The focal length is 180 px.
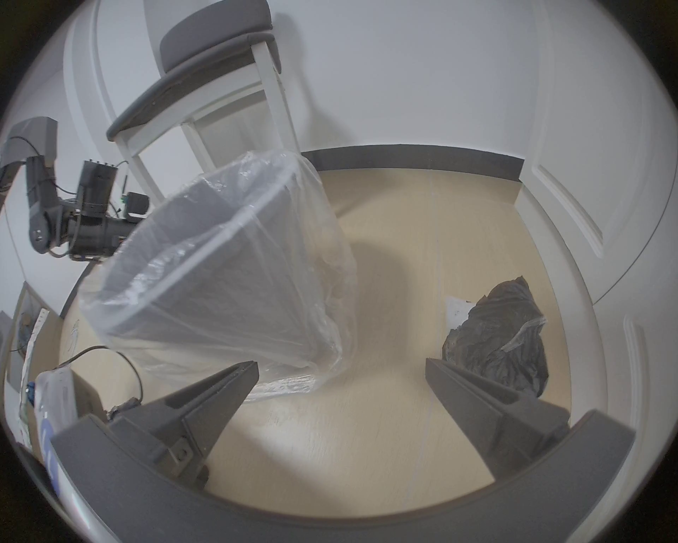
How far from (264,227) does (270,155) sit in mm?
122

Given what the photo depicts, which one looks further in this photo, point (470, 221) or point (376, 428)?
point (470, 221)

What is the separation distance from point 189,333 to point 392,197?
0.553 meters

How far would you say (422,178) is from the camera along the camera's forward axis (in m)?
0.563

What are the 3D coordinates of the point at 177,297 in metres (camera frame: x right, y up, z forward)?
(-0.091, -0.014, 0.082)

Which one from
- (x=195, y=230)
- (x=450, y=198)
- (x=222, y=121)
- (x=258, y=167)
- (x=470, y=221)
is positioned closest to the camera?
(x=258, y=167)

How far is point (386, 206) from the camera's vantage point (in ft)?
1.592

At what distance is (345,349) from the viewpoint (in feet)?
0.887

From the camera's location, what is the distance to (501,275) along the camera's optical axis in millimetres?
288

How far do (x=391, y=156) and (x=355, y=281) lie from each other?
0.561m

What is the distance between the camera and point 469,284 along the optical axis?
0.964ft

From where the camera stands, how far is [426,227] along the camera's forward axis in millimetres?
405

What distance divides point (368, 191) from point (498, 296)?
1.669ft

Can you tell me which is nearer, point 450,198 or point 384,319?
point 384,319

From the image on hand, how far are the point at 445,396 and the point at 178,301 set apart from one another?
151 mm

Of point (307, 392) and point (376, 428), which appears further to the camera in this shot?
point (307, 392)

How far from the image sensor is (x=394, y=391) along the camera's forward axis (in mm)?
217

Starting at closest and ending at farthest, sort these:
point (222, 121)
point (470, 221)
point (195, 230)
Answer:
point (195, 230)
point (470, 221)
point (222, 121)

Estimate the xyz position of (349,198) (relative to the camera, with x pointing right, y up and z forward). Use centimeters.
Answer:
(3.2, 22.8, 54.5)

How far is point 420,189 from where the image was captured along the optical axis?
1.695 feet

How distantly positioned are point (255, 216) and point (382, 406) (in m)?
0.261

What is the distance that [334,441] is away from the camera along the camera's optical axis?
0.616 feet

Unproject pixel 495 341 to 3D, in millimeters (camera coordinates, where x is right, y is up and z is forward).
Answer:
(130, -57, 118)
